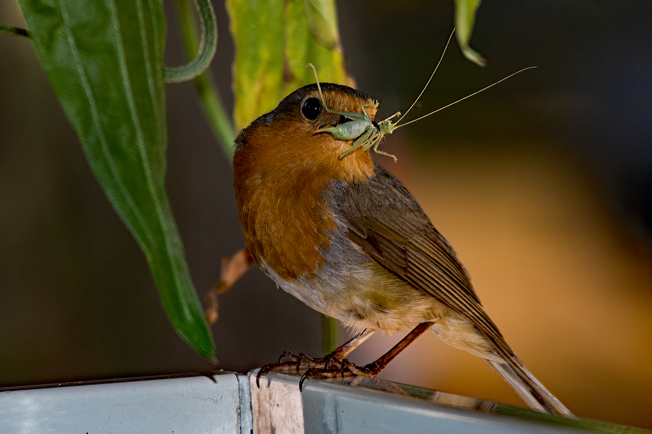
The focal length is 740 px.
farther from camera: the green grasshopper at pixel x=384, y=127 than the spot at x=460, y=242? Answer: No.
Is the spot at x=146, y=48 less than 0.086 m away from where the picture was taken? Answer: No.
I'd like the distance from the camera to the spot at x=600, y=236. Answer: 0.263 m.
what's the real distance the spot at x=608, y=44 to the green grasshopper at pixel x=384, y=127 Answer: 0.096 m.
Determine whether the spot at x=608, y=44 is positioned at a distance of less than 0.1 m from the camera. Answer: No.
